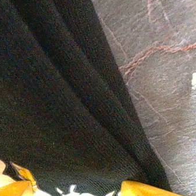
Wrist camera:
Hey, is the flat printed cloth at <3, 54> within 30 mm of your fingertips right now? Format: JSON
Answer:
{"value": false}
